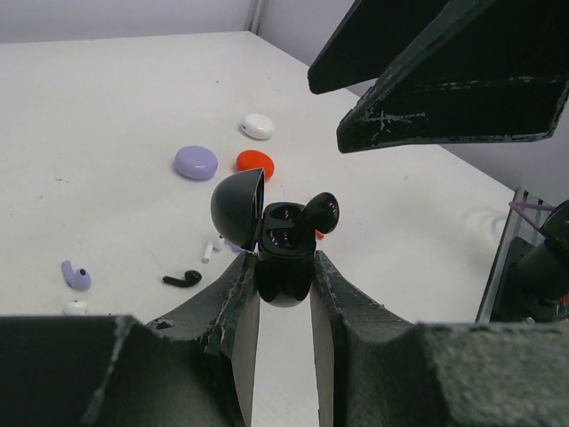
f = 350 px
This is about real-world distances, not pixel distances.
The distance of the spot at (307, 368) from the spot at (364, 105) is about 0.23 m.
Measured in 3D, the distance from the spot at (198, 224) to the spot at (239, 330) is 0.29 m.
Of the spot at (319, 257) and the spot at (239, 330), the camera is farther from the spot at (319, 257).
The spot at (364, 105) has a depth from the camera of 0.13 m.
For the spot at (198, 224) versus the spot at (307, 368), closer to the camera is the spot at (307, 368).
